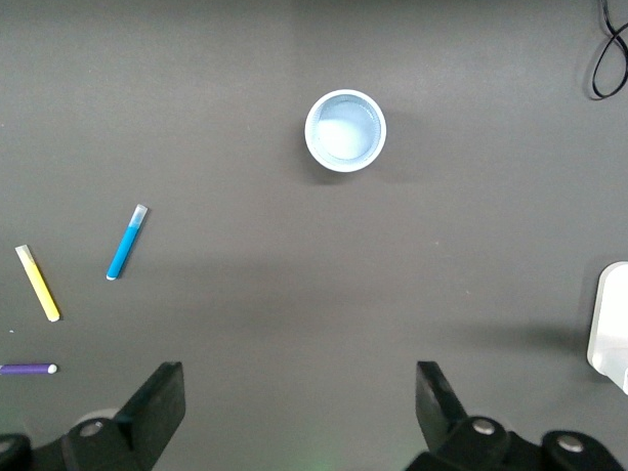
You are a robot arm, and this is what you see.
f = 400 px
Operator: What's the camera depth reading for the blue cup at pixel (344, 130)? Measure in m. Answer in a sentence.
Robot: The depth of the blue cup at pixel (344, 130) is 0.532 metres.
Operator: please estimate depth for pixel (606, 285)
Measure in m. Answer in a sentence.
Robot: The camera is separated from pixel (606, 285) by 0.534 metres.
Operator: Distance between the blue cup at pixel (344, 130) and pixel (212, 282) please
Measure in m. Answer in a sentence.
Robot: As the crow flies, the blue cup at pixel (344, 130) to pixel (212, 282) is 0.298 metres.
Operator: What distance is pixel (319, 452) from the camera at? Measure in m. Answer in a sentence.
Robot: The distance between the camera and pixel (319, 452) comes out to 0.654 metres.
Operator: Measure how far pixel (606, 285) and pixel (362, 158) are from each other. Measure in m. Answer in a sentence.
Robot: The straight-line distance between pixel (606, 285) and pixel (362, 158) is 0.380 metres.
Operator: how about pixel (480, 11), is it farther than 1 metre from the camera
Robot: no
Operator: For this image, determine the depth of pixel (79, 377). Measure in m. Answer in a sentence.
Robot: The scene depth at pixel (79, 377) is 0.671 metres.
